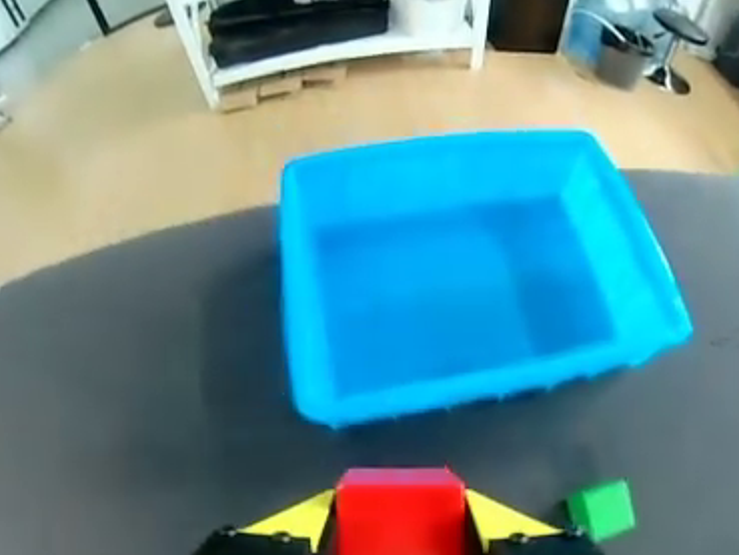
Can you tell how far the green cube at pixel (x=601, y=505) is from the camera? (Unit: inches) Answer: Roughly 7 inches.
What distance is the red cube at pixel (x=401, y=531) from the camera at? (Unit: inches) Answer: Roughly 3 inches.
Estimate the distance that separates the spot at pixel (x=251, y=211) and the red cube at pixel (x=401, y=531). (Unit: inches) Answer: Roughly 12 inches.
